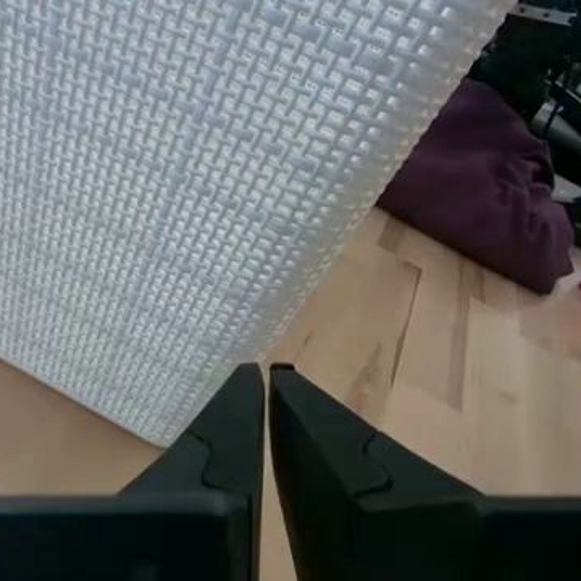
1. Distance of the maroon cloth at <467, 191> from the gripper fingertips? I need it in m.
0.422 m
